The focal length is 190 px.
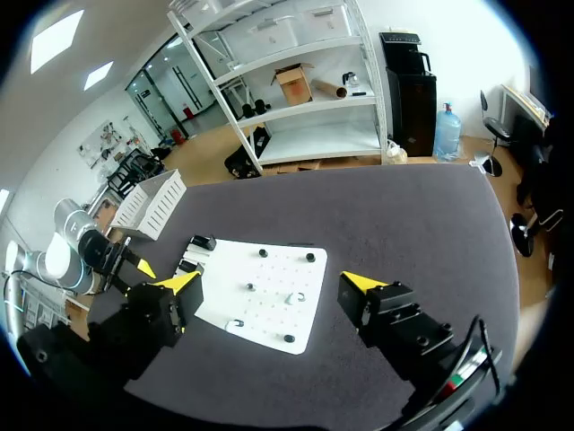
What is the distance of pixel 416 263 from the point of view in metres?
0.21

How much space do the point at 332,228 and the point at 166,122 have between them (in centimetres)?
466.8

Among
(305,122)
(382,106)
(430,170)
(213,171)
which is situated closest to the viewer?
(430,170)

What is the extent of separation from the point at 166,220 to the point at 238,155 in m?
1.55

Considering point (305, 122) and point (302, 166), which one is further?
point (305, 122)

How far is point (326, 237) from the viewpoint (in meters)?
0.30

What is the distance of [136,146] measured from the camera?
3481 mm

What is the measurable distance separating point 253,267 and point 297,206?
140 millimetres

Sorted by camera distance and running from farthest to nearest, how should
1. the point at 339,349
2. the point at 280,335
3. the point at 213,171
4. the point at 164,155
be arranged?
the point at 164,155 > the point at 213,171 > the point at 280,335 > the point at 339,349

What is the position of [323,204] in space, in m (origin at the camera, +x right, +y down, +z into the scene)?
(0.087, -0.009, 0.342)

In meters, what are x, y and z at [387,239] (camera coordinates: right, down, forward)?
(0.169, 0.045, 0.250)

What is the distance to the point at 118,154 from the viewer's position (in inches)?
120.35

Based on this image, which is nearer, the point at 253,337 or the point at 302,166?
the point at 253,337

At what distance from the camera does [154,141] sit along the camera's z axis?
3.92 meters

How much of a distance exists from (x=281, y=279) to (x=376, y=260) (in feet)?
0.47

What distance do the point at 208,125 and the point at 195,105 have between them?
554mm

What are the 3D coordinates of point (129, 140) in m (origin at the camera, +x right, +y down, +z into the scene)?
(-3.447, -1.623, 3.264)

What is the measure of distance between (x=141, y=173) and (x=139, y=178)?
0.09 meters

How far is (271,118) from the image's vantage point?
1.31 metres

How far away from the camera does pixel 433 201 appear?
0.25 metres

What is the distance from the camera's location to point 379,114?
100.5 centimetres

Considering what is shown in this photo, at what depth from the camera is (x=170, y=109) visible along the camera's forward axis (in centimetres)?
344.4
